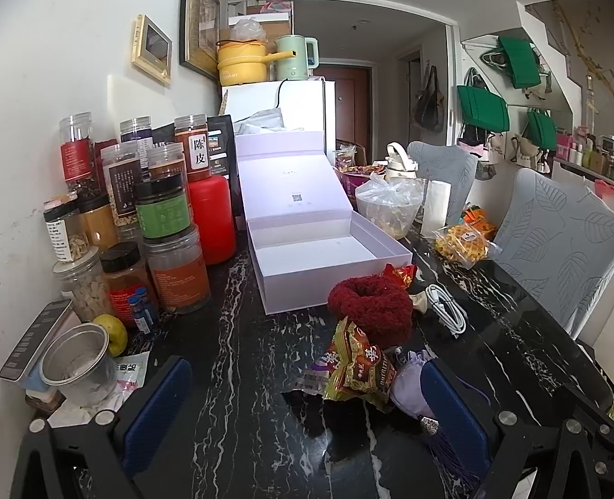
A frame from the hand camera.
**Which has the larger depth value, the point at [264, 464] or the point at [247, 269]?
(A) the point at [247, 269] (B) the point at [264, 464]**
(A) the point at [247, 269]

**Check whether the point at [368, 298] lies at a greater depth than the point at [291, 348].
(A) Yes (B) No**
(B) No

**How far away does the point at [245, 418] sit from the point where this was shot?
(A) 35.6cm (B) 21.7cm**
(B) 21.7cm

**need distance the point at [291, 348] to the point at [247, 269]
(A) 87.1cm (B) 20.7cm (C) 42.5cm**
(B) 20.7cm

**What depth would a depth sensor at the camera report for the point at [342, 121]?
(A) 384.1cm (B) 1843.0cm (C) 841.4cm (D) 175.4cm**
(A) 384.1cm

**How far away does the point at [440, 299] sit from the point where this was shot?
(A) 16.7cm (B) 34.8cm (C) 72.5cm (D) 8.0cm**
(B) 34.8cm

